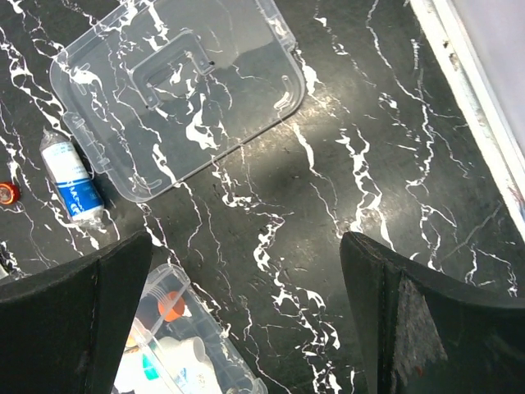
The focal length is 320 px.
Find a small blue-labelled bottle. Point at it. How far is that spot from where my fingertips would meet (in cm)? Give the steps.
Where the fingertips would meet: at (245, 236), depth ≈ 14.9 cm
Small blue-labelled bottle: at (80, 199), depth ≈ 34.0 cm
Forward = object depth - fingertip depth = 34.0 - 14.9 = 19.1 cm
Right of the fingertips ≈ -18.6 cm
Down from the fingertips ≈ -1.8 cm
Straight-line distance = √(forward² + right² + down²) = √(19.1² + (-18.6)² + (-1.8)²) = 26.7 cm
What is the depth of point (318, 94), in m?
0.319
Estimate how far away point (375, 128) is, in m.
0.318
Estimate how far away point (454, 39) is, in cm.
31.3
